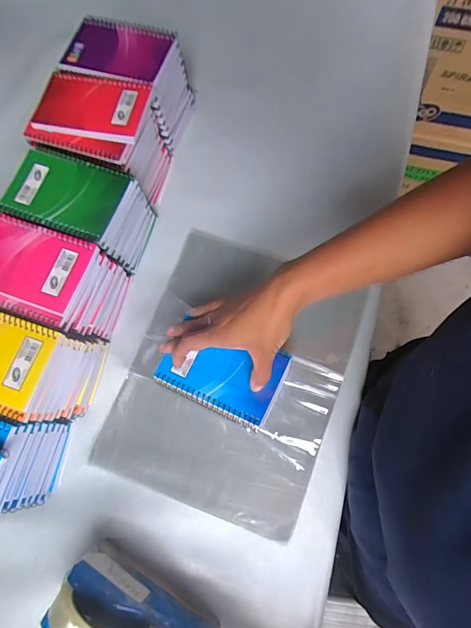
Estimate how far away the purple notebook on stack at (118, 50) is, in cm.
46.8
